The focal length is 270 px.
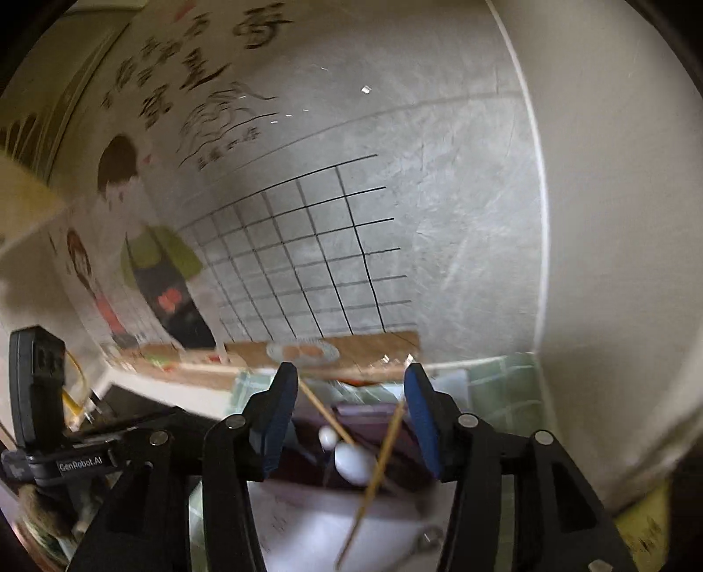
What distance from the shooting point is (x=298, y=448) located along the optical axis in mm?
240

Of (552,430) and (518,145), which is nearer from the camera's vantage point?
(518,145)

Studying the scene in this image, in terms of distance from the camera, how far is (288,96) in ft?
0.614

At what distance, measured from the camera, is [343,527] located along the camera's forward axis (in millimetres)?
218

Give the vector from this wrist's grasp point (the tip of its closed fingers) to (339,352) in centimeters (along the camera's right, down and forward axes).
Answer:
(-1.6, 3.3, 21.8)

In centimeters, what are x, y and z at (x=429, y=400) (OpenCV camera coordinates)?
(2.8, 3.7, 9.1)

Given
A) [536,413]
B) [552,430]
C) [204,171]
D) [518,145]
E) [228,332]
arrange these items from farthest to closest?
[228,332] → [204,171] → [536,413] → [552,430] → [518,145]

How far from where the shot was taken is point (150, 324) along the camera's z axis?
17.86 inches

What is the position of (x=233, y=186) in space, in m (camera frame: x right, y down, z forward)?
(-0.124, -0.118, 0.249)

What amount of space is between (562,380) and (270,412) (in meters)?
0.255

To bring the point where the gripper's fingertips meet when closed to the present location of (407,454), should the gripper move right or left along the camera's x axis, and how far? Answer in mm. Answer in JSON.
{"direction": "right", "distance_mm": 50}

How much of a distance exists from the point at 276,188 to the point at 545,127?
0.249 metres

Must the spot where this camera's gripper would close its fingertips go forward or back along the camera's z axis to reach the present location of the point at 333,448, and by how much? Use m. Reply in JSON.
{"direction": "forward", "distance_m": 0.101}

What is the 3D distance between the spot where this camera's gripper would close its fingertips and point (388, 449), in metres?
0.111

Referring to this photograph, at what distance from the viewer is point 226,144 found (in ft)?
0.733

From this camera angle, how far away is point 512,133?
0.164m

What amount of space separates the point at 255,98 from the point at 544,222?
29.2 cm

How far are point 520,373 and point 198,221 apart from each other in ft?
1.381

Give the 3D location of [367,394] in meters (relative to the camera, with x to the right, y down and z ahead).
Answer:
(0.020, 0.119, 0.322)

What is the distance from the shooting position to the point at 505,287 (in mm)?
244

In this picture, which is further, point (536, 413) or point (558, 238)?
point (536, 413)

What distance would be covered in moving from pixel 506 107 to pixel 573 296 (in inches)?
6.48

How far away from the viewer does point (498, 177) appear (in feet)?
0.621

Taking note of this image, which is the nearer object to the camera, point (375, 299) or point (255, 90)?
point (255, 90)

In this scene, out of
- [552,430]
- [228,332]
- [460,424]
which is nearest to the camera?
[460,424]

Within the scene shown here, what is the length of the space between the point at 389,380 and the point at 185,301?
33.2 cm

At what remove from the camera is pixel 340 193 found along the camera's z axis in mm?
234
